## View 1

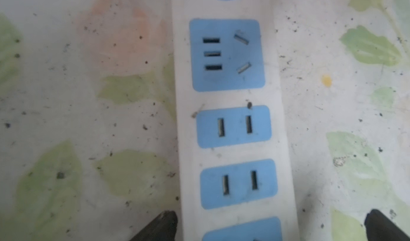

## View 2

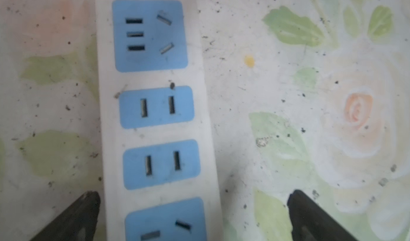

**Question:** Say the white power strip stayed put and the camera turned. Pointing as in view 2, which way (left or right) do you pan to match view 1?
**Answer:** Left

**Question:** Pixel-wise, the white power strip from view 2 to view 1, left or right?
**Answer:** Right

